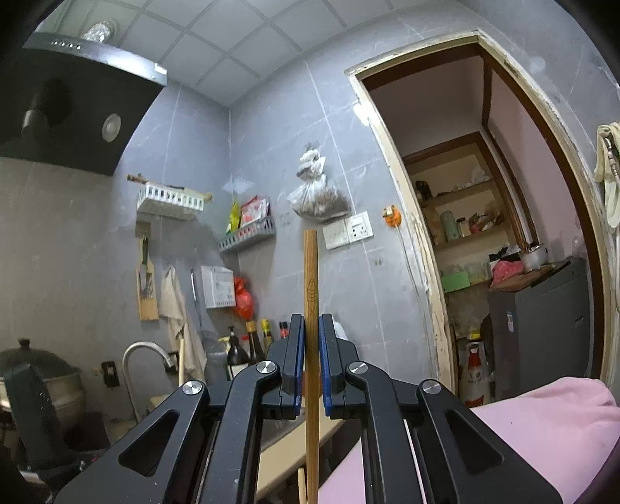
Query: Say the depth of the point at [421, 301].
A) 65.5 centimetres
B) 39.0 centimetres
C) 13.8 centimetres
D) 23.2 centimetres
Result: A
Query: how far away is the point at [162, 195] from the camera in this shot
A) 45.8 centimetres
B) 68.6 centimetres
Result: B
Query: The point at [240, 238] is less than 120 centimetres from camera, true?
A) Yes
B) No
Result: A
Query: How far are the point at [479, 141] and the point at [162, 195] from each other?
A) 104.6 centimetres
B) 21.9 centimetres
C) 47.9 centimetres
D) 228.6 centimetres
Result: D
Query: Determine whether the point at [216, 168] or the point at [364, 62] is closer to the camera.
A) the point at [364, 62]
B) the point at [216, 168]
Result: A
